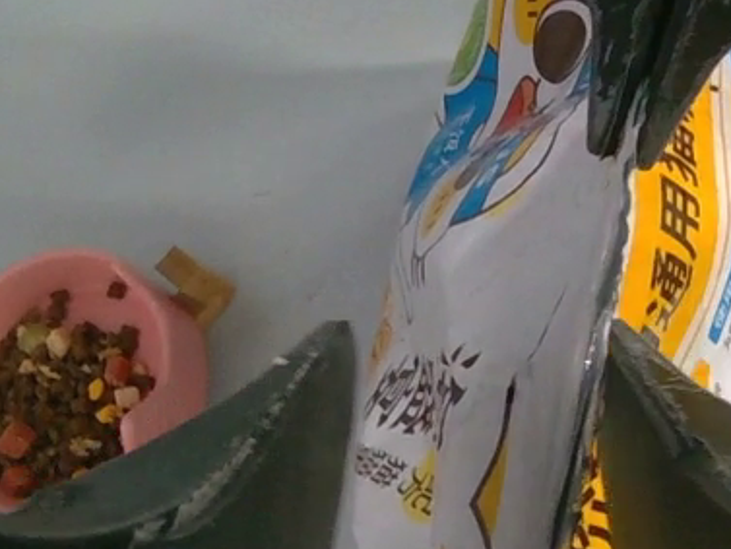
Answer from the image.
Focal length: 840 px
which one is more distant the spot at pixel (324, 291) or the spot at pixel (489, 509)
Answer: The spot at pixel (324, 291)
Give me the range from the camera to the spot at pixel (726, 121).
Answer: 193 mm
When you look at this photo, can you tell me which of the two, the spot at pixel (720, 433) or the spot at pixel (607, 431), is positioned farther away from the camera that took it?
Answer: The spot at pixel (607, 431)
